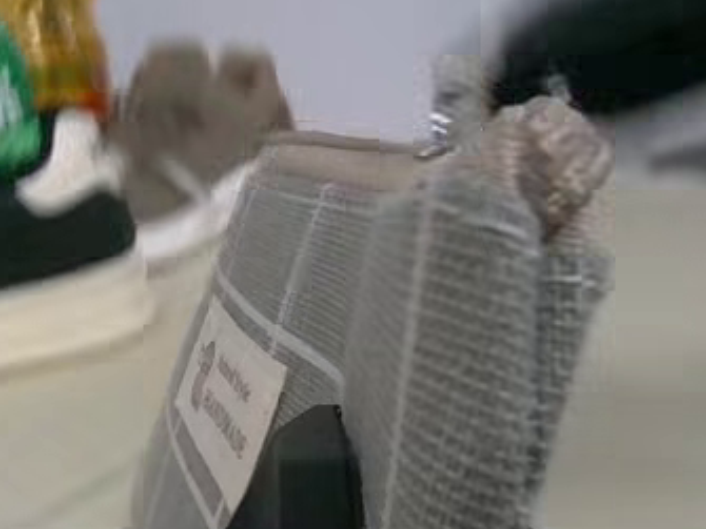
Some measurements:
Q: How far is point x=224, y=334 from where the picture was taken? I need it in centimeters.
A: Roughly 15.3 centimeters.
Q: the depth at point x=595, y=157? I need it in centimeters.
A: Looks like 6.5 centimeters.
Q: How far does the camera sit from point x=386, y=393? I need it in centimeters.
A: About 6.6 centimeters from the camera.
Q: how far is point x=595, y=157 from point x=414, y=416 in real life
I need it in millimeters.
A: ~24 millimeters
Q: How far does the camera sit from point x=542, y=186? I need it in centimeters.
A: It's 6.4 centimeters away.
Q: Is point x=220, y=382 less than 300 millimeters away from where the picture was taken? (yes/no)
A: Yes.
